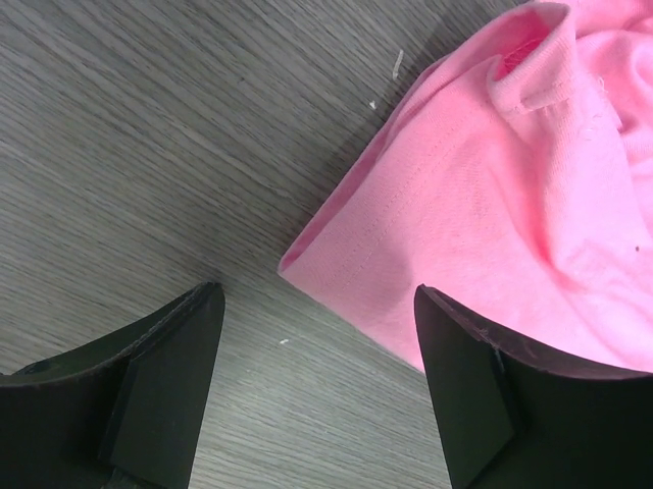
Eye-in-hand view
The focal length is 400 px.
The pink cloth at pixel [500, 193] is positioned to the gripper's right.
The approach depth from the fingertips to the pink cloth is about 3.7 cm.
